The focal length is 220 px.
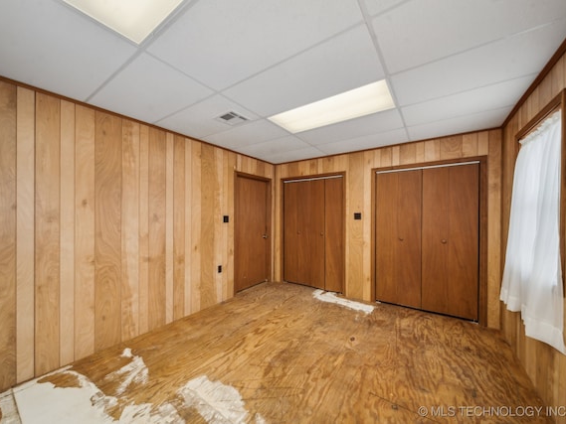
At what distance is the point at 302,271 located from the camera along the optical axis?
434cm

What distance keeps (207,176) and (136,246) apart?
1.33 metres

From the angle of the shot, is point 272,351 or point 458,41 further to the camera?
point 272,351

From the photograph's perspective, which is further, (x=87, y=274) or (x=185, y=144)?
(x=185, y=144)

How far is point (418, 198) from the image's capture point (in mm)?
3253

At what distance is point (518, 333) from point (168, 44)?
3.77 meters

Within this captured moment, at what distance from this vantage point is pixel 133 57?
4.88 feet

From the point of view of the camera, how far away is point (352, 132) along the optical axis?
9.49 ft

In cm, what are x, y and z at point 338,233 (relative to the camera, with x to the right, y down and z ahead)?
(99, 39, 394)

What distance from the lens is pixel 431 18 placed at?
1.21 metres

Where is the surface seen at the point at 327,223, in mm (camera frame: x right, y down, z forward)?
(822, 221, 4056)

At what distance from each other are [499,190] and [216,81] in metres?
3.42

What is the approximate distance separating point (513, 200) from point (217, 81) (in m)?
2.94

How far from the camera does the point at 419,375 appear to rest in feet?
6.29

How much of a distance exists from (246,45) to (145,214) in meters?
2.13

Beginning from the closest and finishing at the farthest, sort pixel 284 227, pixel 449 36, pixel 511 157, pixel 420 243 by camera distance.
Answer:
1. pixel 449 36
2. pixel 511 157
3. pixel 420 243
4. pixel 284 227

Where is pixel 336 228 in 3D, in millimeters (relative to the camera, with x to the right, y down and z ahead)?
(961, 304, 3956)

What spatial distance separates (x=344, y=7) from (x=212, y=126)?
1.92 metres

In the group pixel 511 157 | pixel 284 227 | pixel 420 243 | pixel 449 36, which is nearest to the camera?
pixel 449 36

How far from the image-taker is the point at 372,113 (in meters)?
2.35

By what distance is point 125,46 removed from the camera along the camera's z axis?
1389mm

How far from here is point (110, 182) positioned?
2.30 meters
